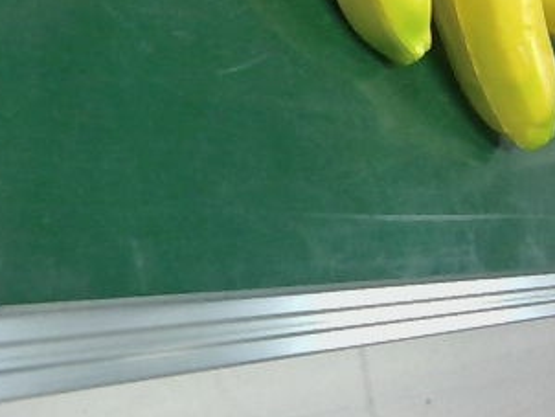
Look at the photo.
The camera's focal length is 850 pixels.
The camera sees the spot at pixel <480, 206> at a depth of 36 centimeters.
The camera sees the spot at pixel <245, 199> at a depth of 26 centimeters.
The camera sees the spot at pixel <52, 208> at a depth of 21 centimeters.
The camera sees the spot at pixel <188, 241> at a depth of 24 centimeters.
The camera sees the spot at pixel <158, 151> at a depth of 24 centimeters.
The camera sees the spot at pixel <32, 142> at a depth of 21 centimeters.
